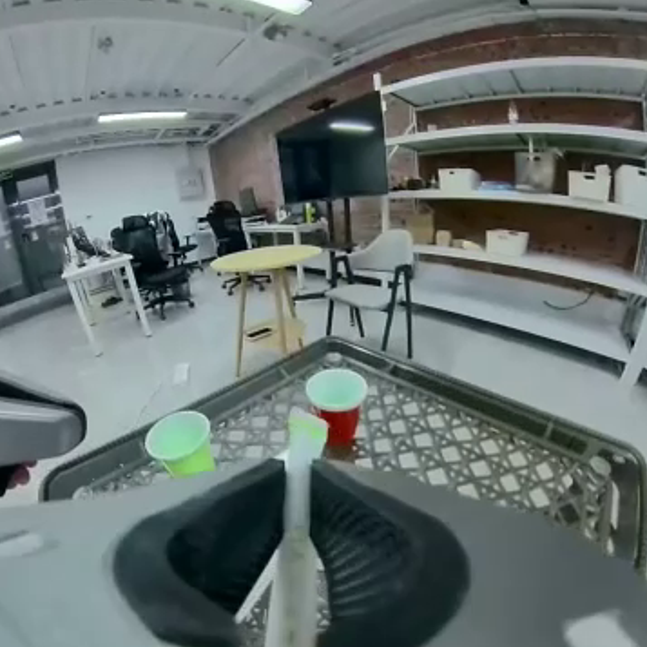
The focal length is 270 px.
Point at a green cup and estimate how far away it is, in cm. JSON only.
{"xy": [178, 441], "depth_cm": 31.1}
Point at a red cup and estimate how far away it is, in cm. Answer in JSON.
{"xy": [336, 392], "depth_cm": 34.1}
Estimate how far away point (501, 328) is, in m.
1.897
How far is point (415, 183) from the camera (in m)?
1.916
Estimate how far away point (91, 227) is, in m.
4.256
